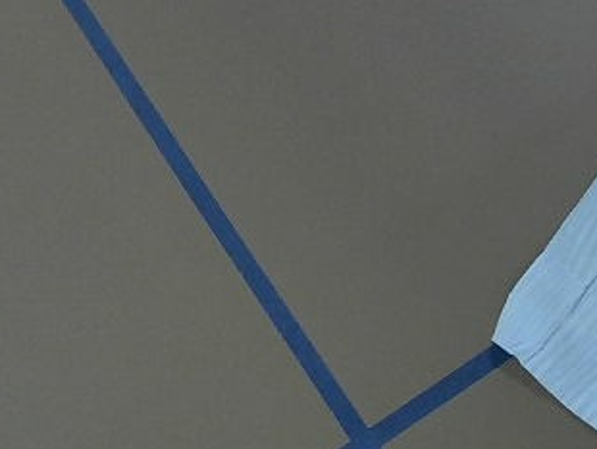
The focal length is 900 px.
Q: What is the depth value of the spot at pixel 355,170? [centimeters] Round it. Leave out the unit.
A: 45
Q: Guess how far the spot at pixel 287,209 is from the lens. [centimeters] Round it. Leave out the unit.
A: 45
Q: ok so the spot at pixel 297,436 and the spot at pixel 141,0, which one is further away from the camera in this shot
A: spot at pixel 141,0
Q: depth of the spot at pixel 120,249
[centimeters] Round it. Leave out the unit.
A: 45
